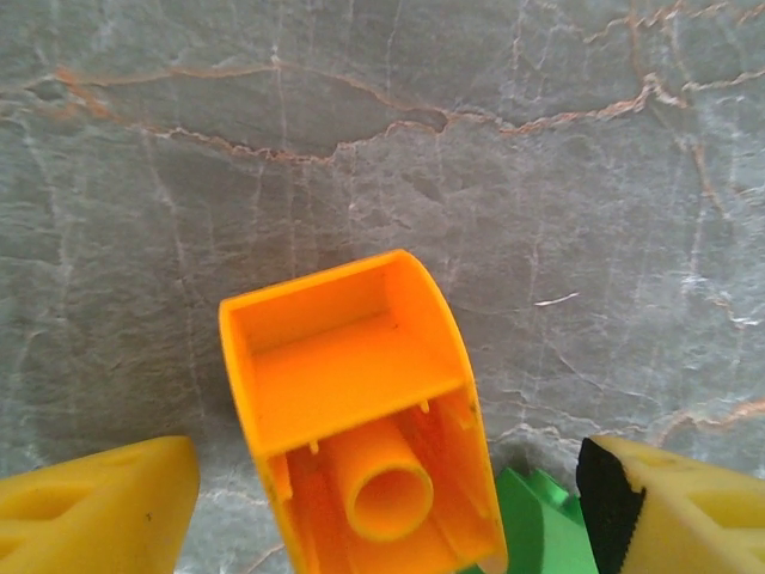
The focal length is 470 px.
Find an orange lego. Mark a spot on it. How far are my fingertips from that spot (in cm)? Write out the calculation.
Where the fingertips would meet: pixel (382, 462), depth ~ 9.4 cm
Orange lego: pixel (349, 365), depth ~ 7.7 cm
Forward = object depth - fingertip depth = 7.7 - 9.4 = -1.7 cm
Right of the fingertips ~ -0.6 cm
Down from the fingertips ~ -2.2 cm
Straight-line distance = sqrt(forward**2 + right**2 + down**2) = sqrt((-1.7)**2 + (-0.6)**2 + (-2.2)**2) = 2.8 cm
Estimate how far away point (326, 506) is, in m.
0.08
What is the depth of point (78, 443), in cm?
9.4
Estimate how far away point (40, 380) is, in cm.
8.9
